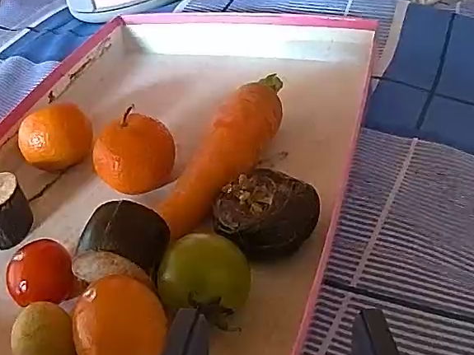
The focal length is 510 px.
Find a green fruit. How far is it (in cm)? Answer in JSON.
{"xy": [204, 272], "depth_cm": 16.7}
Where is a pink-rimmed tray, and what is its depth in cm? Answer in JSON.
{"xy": [167, 67], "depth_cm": 32.5}
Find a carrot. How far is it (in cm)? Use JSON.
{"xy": [246, 123], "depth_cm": 23.1}
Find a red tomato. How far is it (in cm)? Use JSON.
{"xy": [39, 272], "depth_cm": 17.9}
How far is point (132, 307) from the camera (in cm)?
15.7
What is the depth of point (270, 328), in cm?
17.7
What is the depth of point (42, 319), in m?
0.160
